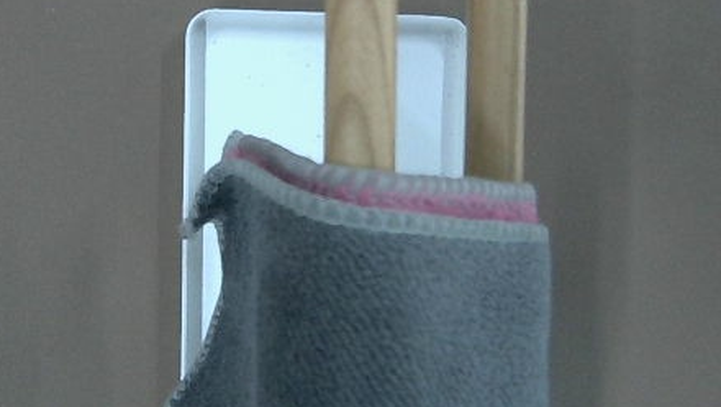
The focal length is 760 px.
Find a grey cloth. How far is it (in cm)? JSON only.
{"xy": [371, 368], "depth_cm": 14.8}
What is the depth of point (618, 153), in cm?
30.3
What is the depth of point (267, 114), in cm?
28.1
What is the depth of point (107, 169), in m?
0.273
